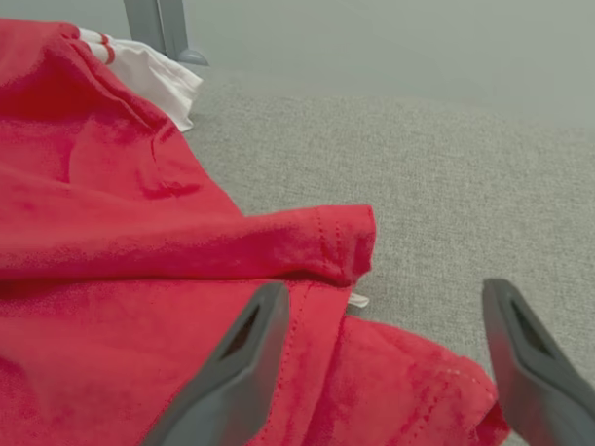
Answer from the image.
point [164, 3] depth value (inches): 25.5
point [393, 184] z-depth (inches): 9.4
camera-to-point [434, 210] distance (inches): 8.8
